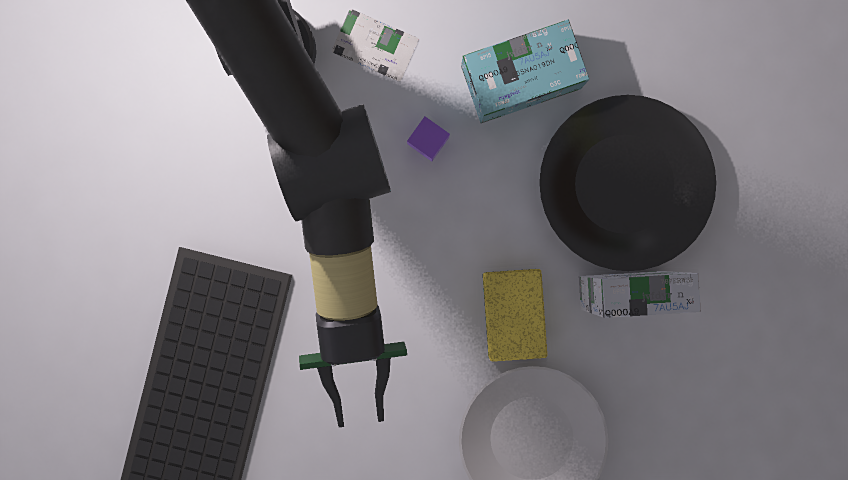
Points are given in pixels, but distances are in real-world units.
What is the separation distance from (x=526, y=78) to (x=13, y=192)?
0.59m

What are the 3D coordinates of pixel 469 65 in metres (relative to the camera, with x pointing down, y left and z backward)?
(-0.186, -0.049, -1.185)

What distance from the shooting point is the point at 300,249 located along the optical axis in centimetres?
125.4

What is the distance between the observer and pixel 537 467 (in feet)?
4.08

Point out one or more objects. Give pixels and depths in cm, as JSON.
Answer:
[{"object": "cube", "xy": [428, 138], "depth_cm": 122.1}, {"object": "plate", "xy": [627, 182], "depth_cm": 124.9}]

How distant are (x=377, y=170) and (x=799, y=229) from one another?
1.956 feet

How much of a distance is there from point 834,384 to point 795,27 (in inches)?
15.93

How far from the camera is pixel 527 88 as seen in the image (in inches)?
46.64

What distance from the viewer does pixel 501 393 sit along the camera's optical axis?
123.8 cm

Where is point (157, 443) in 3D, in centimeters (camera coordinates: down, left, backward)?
(22.7, 29.7, -123.8)

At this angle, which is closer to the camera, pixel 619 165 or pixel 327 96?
pixel 327 96

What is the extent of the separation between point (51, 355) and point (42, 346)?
0.047ft

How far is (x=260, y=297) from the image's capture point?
1.24 m

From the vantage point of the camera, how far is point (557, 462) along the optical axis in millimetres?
1244

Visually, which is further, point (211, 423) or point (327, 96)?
point (211, 423)

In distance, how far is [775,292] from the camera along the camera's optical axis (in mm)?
1250

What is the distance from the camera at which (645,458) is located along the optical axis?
1.25 meters
